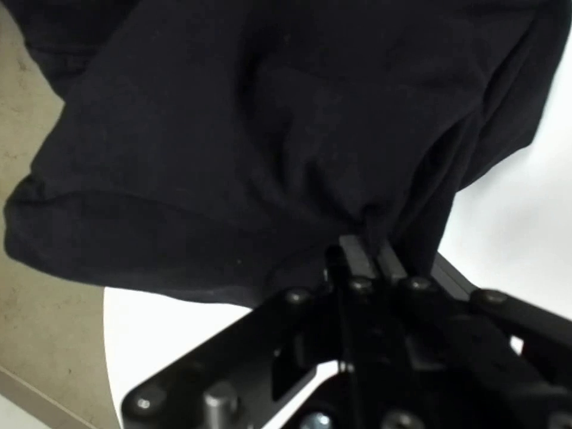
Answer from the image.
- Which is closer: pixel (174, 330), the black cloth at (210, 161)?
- The black cloth at (210, 161), it seems.
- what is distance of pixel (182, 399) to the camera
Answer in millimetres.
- It's roughly 86 mm from the lens.
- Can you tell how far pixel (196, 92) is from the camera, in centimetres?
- That's 16.7 cm.
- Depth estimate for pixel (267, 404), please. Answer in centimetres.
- Around 10.9 cm.
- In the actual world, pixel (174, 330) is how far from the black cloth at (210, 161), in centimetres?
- Around 42.9 cm.
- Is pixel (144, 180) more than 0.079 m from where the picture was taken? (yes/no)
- Yes.
